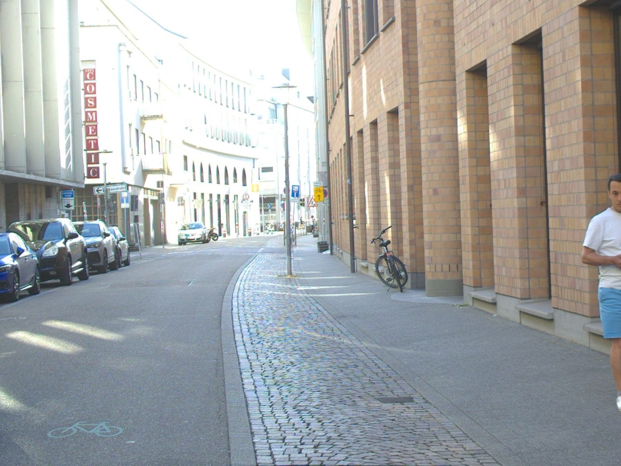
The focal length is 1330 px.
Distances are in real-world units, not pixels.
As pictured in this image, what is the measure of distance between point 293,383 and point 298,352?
8.83ft

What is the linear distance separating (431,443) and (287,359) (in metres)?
5.42

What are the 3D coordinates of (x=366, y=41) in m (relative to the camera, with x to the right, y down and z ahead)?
(1.38, -4.68, 32.74)

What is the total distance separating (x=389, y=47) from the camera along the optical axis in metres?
27.6

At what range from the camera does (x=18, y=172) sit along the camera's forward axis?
40518 mm

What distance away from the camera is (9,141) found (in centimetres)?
4020

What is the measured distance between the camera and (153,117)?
77597 mm

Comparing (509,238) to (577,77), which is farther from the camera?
(509,238)

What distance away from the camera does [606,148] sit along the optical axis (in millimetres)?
13342

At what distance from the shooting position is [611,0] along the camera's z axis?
12948 millimetres

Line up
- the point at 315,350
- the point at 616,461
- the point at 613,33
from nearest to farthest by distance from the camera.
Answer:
the point at 616,461 < the point at 613,33 < the point at 315,350

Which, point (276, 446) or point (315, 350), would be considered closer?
point (276, 446)

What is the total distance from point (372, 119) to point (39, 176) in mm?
16207

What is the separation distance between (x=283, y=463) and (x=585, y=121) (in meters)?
6.57

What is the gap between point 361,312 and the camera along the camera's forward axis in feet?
66.4

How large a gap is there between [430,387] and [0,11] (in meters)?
31.2

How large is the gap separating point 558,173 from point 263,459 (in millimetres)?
7152

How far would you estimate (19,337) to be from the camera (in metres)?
17.3

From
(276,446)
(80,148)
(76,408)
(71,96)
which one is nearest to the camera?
(276,446)

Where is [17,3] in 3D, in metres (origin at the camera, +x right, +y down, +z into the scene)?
(-9.58, -7.46, 43.68)

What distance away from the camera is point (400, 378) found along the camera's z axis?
12498 mm

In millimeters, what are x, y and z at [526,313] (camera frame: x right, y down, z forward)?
(2722, 1015, 16762)

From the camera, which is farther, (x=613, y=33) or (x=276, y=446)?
(x=613, y=33)
